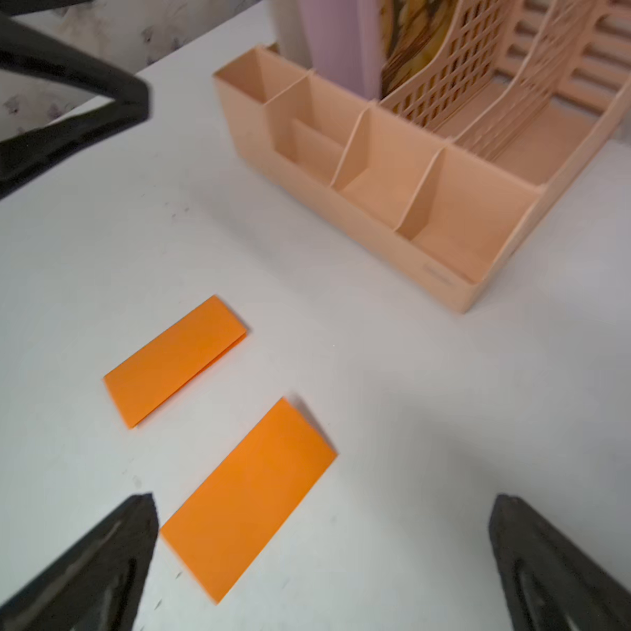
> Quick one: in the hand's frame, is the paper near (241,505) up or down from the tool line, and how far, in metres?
down 0.143 metres
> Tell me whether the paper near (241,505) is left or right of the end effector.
left
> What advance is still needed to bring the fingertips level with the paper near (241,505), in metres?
0.109 metres
